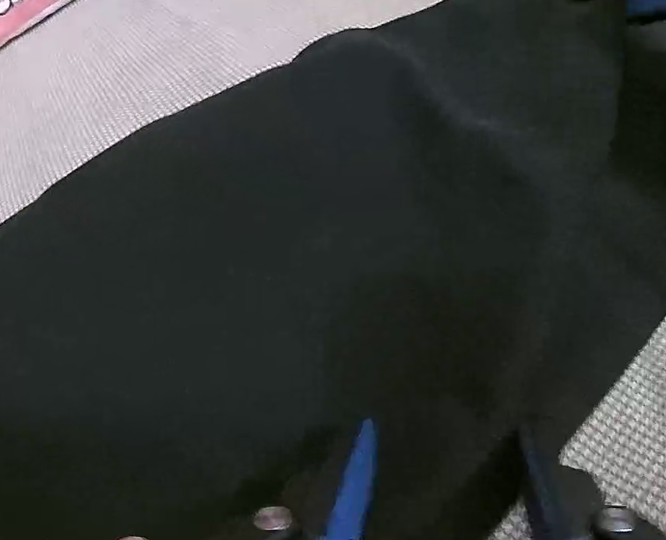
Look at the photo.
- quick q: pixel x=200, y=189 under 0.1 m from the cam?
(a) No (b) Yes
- (a)
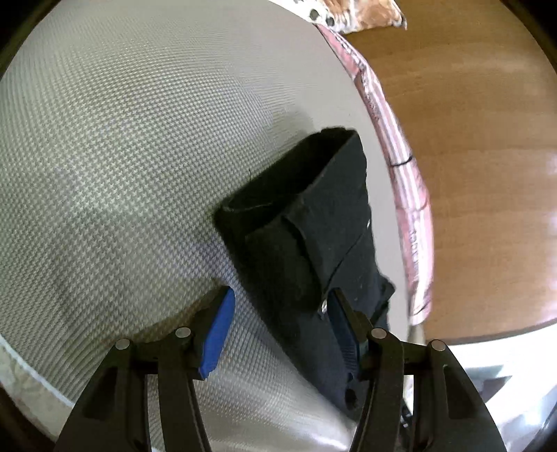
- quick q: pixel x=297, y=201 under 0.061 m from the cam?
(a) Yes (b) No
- (b)
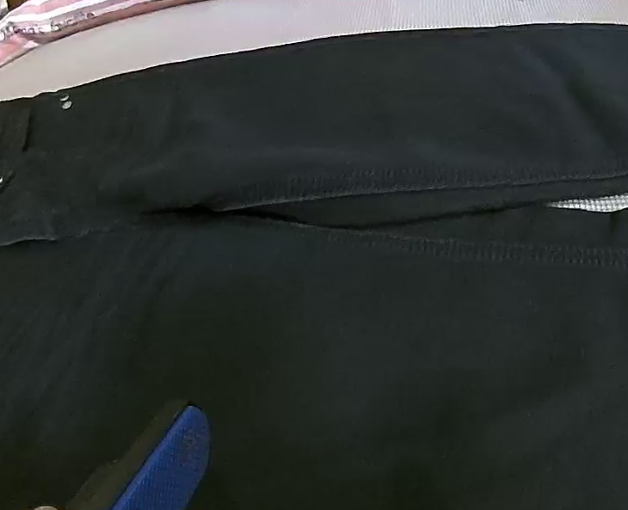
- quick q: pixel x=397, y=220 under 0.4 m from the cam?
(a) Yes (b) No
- (a)
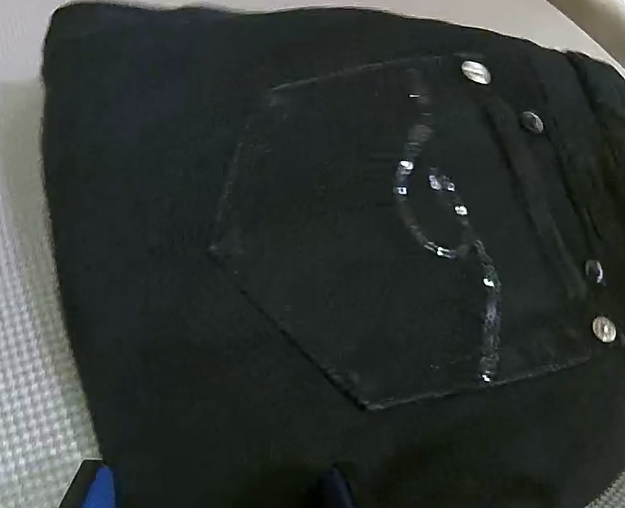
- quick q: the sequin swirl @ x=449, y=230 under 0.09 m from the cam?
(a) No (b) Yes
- (a)
